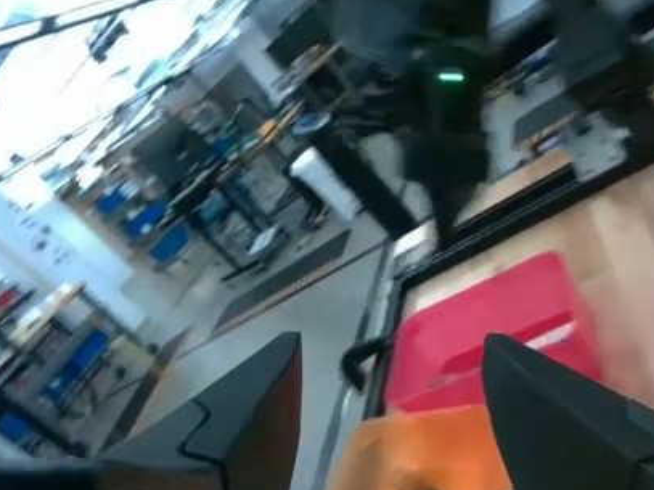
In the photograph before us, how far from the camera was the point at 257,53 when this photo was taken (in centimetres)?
557.9

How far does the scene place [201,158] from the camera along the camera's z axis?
4.424 m

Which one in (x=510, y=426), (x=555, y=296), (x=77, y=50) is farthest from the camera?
(x=77, y=50)

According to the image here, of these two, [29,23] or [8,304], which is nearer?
[29,23]

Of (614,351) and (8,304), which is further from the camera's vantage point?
(8,304)

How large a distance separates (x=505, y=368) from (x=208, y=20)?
232.81 inches

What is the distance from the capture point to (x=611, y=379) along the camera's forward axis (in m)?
0.405

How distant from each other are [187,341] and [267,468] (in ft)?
15.474

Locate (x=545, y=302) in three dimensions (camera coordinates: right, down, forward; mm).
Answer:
(214, 57, 499)

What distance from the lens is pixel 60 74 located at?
5.030 m

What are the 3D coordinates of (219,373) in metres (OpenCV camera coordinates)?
(-0.723, 0.870, 3.512)

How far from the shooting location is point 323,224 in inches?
179.31

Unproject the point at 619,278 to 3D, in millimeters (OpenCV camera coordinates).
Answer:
(280, 32, 485)

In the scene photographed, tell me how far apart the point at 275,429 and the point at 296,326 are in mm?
3191

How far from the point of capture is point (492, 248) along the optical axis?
0.691 metres

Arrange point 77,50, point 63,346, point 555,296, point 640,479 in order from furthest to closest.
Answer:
1. point 77,50
2. point 63,346
3. point 555,296
4. point 640,479

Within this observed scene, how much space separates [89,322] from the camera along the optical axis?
4.159 metres

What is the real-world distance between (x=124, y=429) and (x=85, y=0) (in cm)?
334.1

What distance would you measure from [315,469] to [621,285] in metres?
1.769

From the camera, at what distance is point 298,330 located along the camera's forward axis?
318.3cm

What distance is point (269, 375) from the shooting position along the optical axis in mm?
83

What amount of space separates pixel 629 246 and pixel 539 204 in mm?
158

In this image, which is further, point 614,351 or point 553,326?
point 553,326
